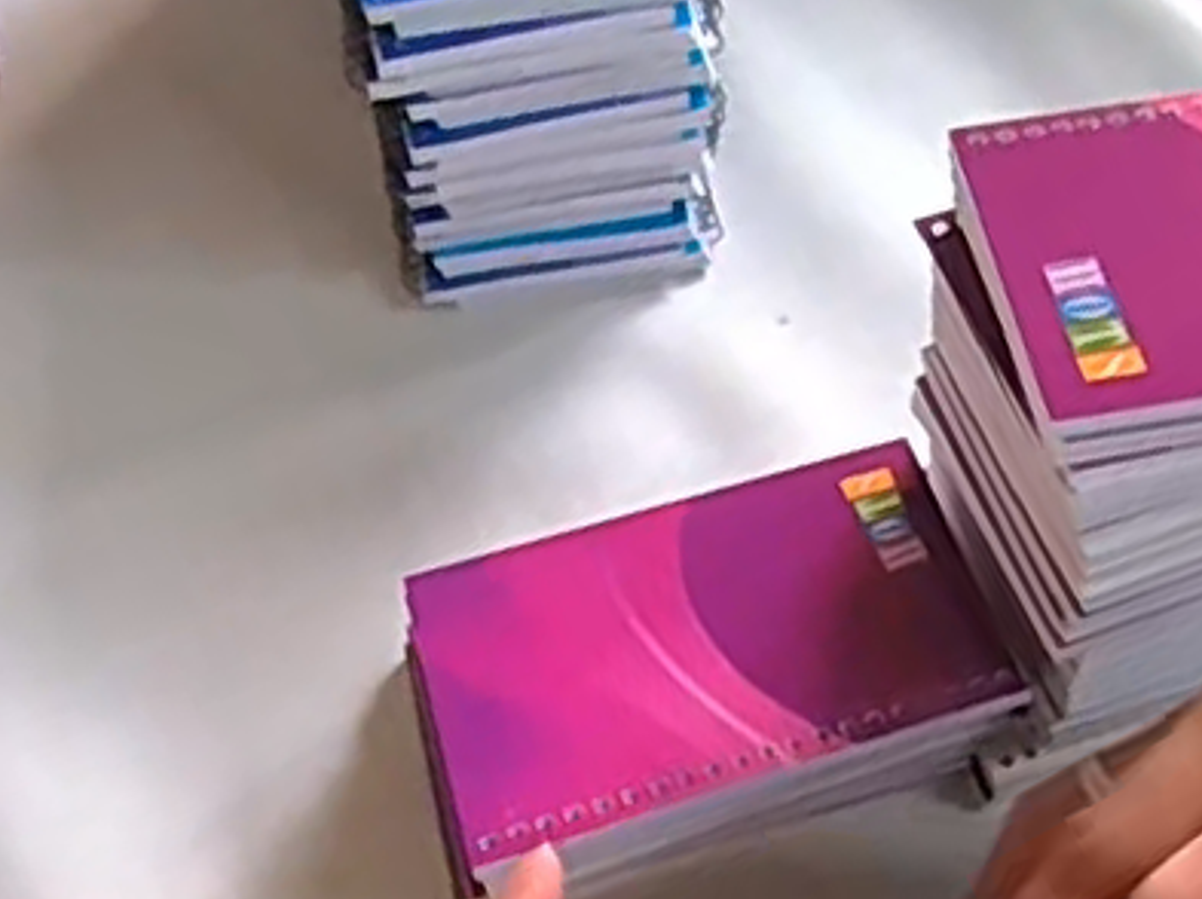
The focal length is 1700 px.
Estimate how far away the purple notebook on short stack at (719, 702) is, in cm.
39.9
